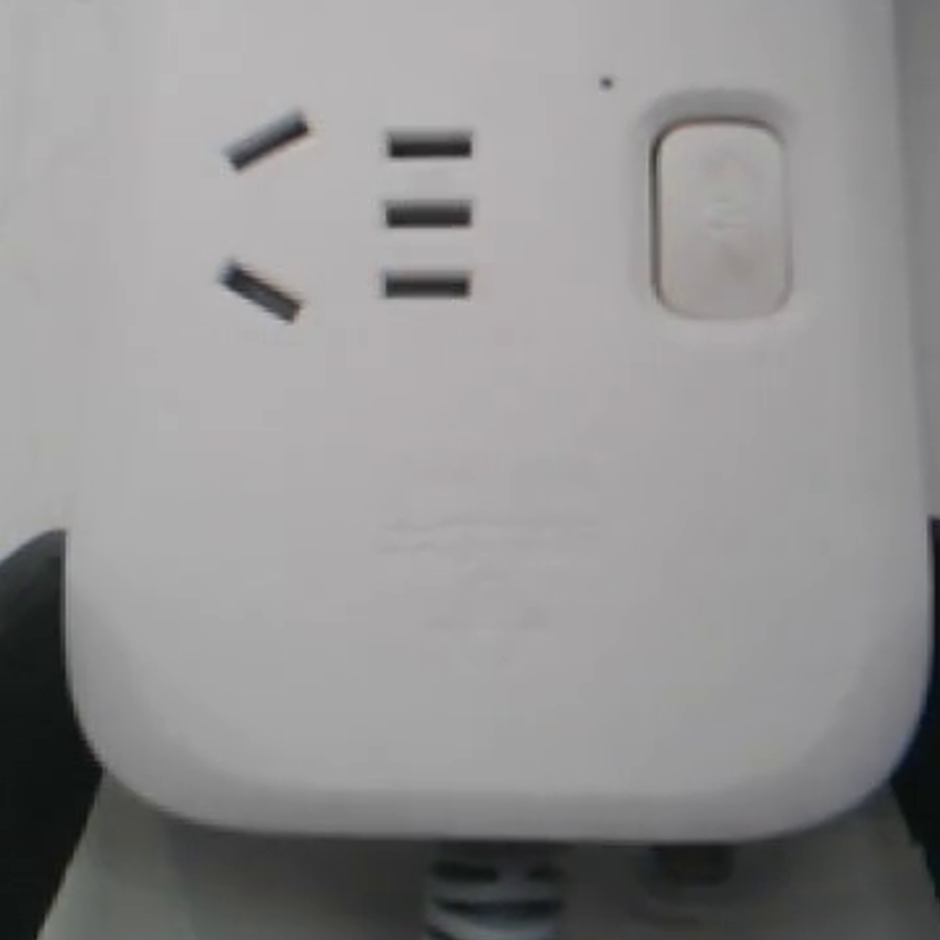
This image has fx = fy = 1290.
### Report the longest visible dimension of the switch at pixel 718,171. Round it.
It's 2 cm long.

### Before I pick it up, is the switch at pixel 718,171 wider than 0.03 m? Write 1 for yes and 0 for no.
0

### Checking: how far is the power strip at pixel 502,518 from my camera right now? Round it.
Depth: 10 cm.

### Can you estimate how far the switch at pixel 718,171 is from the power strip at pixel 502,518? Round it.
I get 3 cm.

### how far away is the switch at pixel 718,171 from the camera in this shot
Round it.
Close to 11 cm.

